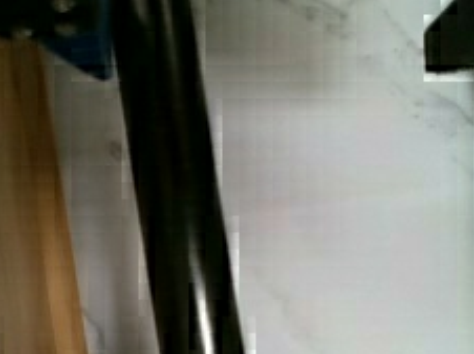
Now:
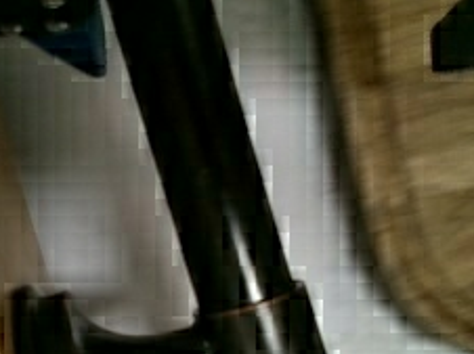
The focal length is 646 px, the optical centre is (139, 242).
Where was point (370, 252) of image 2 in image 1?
out of view
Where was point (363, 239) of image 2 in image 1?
out of view
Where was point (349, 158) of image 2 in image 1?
out of view
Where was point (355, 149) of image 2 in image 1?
out of view
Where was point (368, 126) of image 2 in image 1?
out of view
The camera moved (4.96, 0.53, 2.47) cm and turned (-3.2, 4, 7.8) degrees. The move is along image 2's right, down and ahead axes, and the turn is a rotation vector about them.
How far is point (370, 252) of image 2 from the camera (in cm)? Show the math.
In image 1: out of view, so can't triangulate
Estimated depth ≈ 22.1 cm
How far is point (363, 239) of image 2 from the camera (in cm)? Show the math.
In image 1: out of view, so can't triangulate
Estimated depth ≈ 22.1 cm
